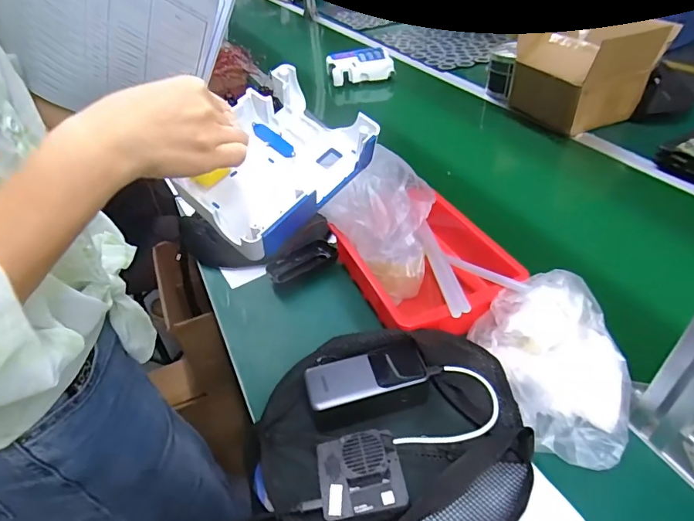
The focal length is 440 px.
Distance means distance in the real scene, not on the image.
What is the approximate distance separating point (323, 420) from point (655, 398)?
0.326m

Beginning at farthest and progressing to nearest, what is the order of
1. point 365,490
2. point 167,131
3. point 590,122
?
point 590,122 > point 365,490 > point 167,131

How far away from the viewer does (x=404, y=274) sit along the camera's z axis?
22.40 inches

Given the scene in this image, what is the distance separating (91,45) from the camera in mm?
381

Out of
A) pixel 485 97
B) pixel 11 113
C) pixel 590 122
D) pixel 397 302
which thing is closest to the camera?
pixel 11 113

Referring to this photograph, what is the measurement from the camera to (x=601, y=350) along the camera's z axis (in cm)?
48.2

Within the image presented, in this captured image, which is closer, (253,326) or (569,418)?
(569,418)

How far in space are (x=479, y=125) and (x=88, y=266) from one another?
104.9 cm

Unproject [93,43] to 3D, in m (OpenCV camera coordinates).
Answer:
(-0.220, -0.188, 0.378)

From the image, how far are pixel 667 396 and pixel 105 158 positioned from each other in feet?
1.668

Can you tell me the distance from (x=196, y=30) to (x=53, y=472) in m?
0.426

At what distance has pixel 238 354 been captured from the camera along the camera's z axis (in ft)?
1.884

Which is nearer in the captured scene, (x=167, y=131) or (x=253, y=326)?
(x=167, y=131)

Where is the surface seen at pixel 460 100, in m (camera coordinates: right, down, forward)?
(0.314, -0.442, 1.219)

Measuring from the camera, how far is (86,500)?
1.486ft

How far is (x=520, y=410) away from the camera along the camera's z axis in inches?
18.23

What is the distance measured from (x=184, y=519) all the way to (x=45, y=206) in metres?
0.504

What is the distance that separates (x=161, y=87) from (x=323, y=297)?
0.406 metres

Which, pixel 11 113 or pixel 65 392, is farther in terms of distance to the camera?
pixel 65 392

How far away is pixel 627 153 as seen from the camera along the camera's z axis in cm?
89.1

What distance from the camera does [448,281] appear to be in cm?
53.5

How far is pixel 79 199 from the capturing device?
284 mm

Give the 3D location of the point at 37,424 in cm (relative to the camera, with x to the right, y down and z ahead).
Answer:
(-27.8, 14.7, 39.1)
